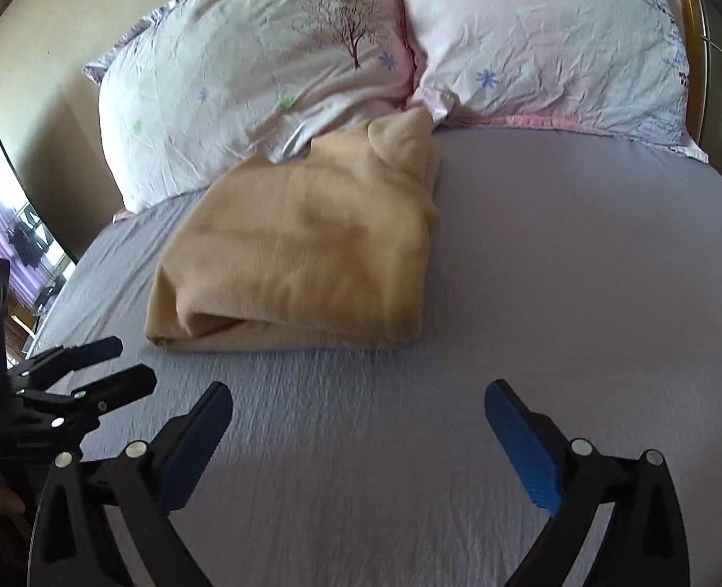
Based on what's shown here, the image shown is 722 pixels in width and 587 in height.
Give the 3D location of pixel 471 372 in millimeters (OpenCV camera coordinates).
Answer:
(54, 38, 139)

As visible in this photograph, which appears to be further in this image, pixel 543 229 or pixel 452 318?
pixel 543 229

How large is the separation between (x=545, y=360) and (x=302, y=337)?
0.13m

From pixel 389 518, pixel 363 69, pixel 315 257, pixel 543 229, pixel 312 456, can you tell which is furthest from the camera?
pixel 363 69

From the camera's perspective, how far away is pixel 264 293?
14.9 centimetres

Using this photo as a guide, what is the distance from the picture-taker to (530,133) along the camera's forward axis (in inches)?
11.95

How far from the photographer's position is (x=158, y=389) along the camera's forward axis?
174 mm

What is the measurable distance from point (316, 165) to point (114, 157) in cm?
43.9

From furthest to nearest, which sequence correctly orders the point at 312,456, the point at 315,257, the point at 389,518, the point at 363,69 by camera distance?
1. the point at 363,69
2. the point at 315,257
3. the point at 312,456
4. the point at 389,518

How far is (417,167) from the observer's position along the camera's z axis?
0.18 m

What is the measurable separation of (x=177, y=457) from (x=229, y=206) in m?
0.19

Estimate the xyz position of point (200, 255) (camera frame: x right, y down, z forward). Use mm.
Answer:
(-106, -26, 181)

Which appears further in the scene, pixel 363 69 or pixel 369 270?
pixel 363 69

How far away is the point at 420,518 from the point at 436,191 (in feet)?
0.78

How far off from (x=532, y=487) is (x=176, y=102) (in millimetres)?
489

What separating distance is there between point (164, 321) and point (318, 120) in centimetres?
28.2

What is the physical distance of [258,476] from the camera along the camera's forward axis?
125 millimetres

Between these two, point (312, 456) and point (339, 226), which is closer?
point (312, 456)

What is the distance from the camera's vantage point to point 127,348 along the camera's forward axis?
0.21m

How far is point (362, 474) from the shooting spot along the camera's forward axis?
0.386ft

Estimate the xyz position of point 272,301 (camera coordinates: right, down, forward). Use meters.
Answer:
(-0.044, 0.004, 0.146)

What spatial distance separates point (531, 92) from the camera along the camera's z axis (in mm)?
263

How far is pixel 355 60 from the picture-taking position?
11.34 inches
